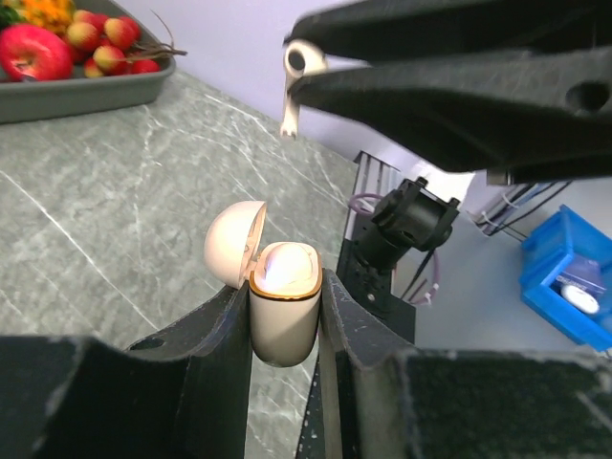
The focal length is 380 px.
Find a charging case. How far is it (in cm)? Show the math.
Position in the image: (283, 274)
Edge pixels: (232, 206), (312, 347)
Size in pixels = sqrt((312 - 232)^2 + (347 - 206)^2) = 162 px
Real size: about 5.2 cm
Distance = focal length * real size / size in pixels = 380 * 5.2 / 162 = 12.2 cm
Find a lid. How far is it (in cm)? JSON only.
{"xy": [234, 233], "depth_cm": 10.9}
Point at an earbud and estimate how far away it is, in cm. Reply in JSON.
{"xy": [304, 59], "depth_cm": 11.5}
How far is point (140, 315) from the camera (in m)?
0.36
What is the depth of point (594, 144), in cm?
10.6
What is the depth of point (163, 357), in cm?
6.7
